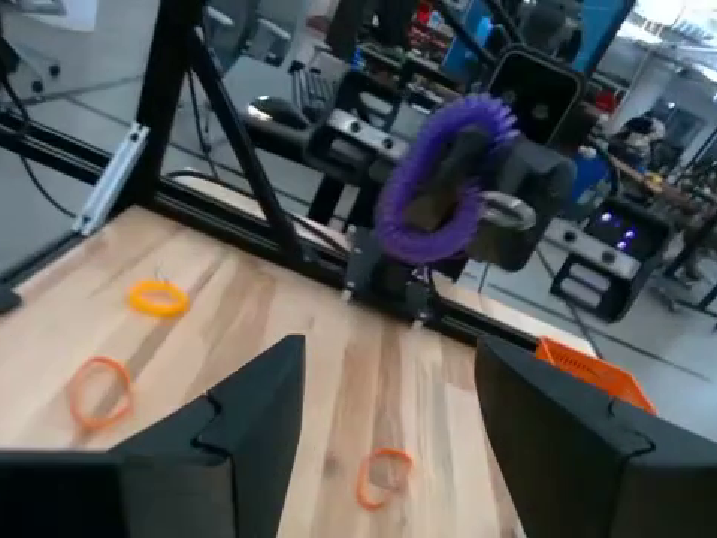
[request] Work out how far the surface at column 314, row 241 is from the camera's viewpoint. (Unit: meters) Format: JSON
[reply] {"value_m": 0.722}
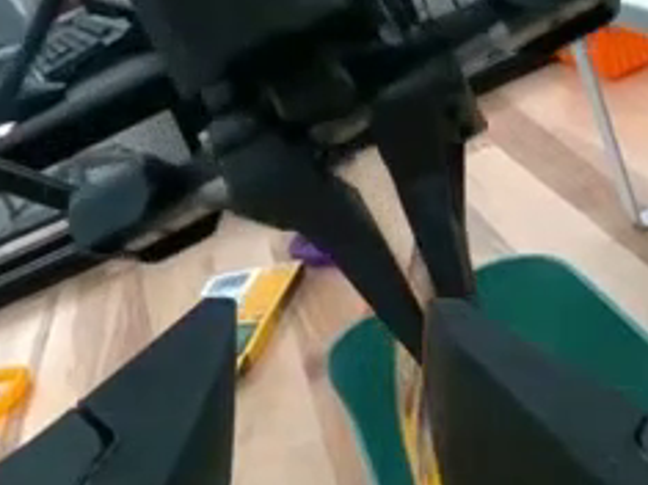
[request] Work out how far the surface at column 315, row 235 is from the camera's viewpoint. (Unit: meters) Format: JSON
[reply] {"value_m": 0.270}
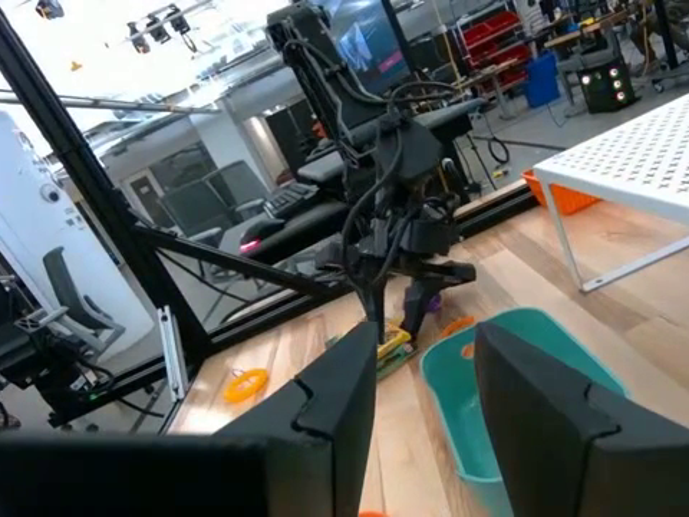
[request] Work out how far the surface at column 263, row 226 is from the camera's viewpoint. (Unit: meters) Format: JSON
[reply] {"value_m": 1.185}
